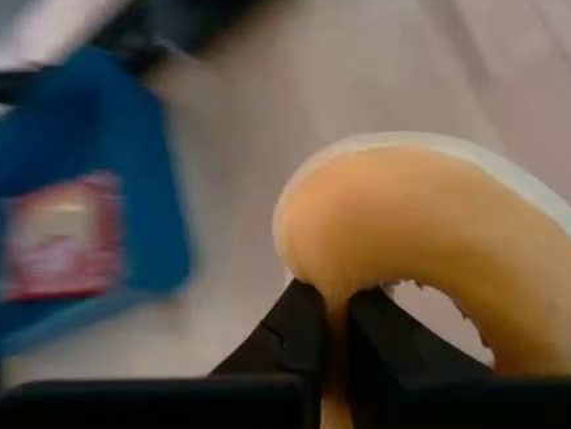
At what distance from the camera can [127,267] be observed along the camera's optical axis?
26.8cm

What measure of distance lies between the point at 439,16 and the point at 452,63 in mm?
33

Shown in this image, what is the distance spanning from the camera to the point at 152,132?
0.33 meters

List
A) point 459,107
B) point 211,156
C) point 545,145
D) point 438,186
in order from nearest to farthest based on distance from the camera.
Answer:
point 438,186, point 545,145, point 459,107, point 211,156

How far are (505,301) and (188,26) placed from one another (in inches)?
12.46

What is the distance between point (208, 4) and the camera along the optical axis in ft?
1.07

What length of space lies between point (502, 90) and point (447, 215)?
0.18 meters

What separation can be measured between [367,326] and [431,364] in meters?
0.02

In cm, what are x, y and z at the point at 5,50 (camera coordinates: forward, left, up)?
(49.8, 32.7, 19.2)

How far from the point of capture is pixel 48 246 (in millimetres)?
378

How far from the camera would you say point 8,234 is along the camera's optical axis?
41.8 cm

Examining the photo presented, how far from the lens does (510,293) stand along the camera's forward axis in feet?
0.28

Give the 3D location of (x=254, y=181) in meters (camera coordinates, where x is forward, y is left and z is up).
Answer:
(0.297, 0.022, 0.023)

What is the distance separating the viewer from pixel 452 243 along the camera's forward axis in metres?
0.09

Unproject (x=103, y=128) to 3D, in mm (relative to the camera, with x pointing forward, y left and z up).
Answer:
(377, 160, 76)

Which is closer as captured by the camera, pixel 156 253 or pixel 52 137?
pixel 156 253

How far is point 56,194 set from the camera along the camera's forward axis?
0.39 metres

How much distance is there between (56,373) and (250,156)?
0.26m

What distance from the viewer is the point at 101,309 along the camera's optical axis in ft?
1.02

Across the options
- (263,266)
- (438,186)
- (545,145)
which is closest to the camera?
(438,186)

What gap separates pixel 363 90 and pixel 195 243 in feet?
0.52

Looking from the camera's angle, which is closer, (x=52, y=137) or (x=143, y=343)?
(x=143, y=343)

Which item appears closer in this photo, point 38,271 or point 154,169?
point 154,169
